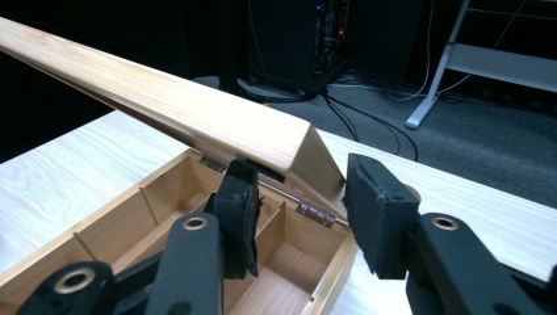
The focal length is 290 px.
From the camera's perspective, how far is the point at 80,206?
1.255ft

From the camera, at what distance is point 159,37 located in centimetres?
140.1

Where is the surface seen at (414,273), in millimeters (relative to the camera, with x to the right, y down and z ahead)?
(33, 29, 69)

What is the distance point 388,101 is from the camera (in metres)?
1.972

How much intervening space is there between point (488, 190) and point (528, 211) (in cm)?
5.0

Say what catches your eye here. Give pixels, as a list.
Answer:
- lid [164,99]

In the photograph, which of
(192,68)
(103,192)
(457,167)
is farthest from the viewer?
(192,68)

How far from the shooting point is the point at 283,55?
1818mm

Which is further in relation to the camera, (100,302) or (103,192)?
(103,192)

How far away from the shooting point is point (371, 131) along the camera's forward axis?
5.555ft

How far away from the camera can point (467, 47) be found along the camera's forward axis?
1.654m

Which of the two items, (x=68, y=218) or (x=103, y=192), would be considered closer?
(x=68, y=218)

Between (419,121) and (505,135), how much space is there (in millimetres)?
498

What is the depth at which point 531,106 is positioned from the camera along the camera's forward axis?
1.934m

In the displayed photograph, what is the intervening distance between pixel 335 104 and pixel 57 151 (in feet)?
5.512

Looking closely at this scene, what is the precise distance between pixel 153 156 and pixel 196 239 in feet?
1.457

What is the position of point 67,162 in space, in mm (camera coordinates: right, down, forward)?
(-337, 8, 454)

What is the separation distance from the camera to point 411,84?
212.9 centimetres
